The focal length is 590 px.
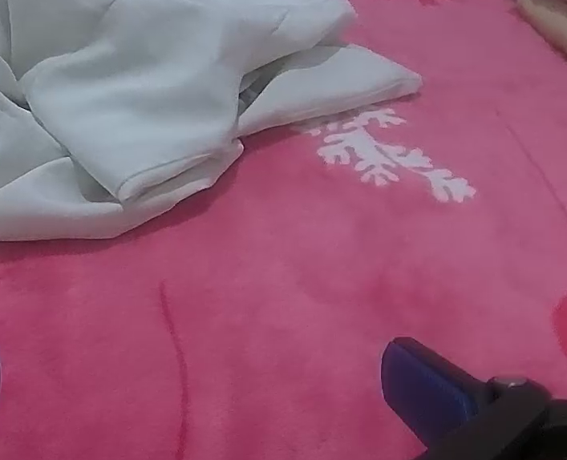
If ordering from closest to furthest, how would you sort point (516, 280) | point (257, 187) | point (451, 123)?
point (516, 280) < point (257, 187) < point (451, 123)

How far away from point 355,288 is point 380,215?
0.175 feet

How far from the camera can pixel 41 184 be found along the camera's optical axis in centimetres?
26.4

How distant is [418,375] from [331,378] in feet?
0.35

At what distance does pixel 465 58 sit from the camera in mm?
470

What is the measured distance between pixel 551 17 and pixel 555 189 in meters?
0.29

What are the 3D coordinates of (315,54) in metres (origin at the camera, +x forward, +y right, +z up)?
(0.387, 0.023, 0.115)

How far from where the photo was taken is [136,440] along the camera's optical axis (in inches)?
7.81

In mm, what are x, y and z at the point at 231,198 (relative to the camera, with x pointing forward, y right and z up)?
(304, -26, 16)

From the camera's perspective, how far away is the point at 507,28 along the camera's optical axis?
1.780 feet

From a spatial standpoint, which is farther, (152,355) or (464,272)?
(464,272)

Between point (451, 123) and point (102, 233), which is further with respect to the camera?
point (451, 123)

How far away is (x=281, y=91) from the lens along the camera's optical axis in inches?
13.70

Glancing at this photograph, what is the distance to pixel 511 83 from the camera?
440 millimetres

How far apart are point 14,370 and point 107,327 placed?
0.140 ft

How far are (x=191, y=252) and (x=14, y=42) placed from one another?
0.516ft

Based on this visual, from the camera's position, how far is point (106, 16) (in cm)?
29.1

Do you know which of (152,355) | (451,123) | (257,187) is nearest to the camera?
(152,355)

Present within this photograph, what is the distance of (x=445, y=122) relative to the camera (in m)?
0.38

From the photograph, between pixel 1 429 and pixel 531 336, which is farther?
pixel 531 336

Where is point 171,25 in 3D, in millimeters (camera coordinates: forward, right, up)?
(293, -56, 106)

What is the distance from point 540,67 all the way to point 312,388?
1.272 feet

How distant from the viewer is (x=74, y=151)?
10.81 inches
